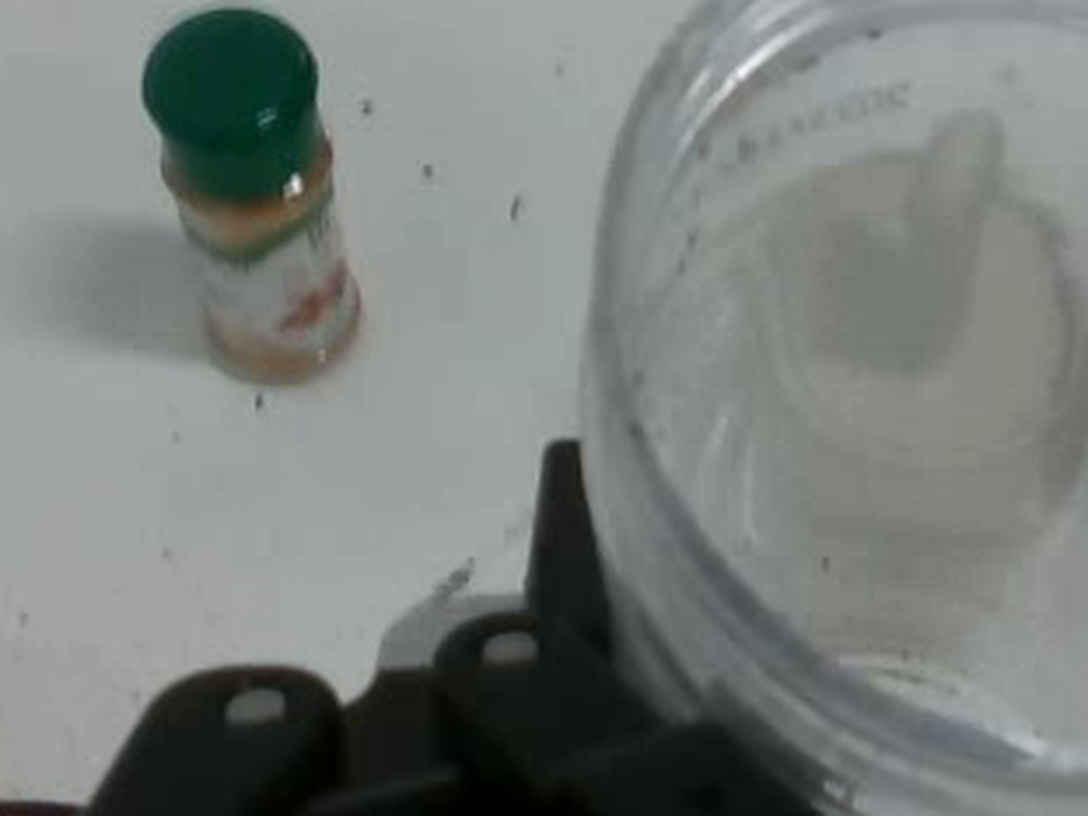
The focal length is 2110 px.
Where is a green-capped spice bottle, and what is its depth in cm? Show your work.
Pixel: (232, 68)
Opposite edges: (178, 209), (330, 181)
Size in the image = √((330 - 178)² + (209 - 181)²) = 155 px
True size ≈ 3.3 cm
Depth = focal length · true size / size in the image = 2110 · 3.3 / 155 = 44.9 cm
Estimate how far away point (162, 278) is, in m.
0.527
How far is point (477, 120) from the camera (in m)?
0.555
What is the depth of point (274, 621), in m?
0.476
